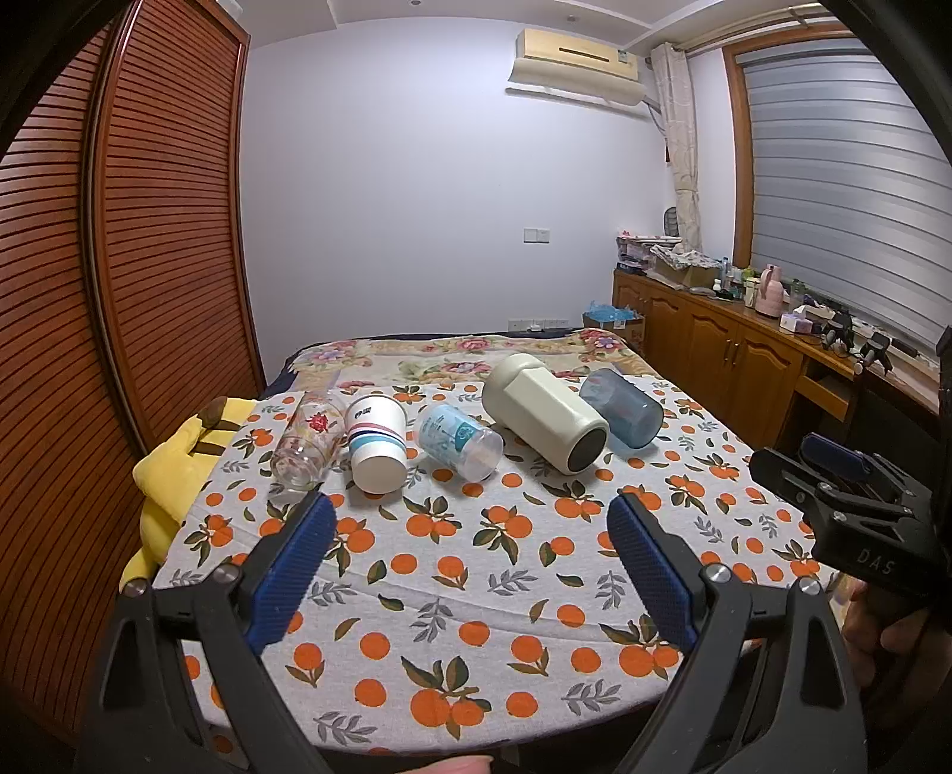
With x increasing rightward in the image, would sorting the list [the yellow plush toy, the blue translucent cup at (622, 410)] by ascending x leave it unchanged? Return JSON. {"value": "yes"}
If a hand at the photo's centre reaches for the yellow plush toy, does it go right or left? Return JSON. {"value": "left"}
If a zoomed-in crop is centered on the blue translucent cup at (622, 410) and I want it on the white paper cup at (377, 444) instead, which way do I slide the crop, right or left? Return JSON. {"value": "left"}
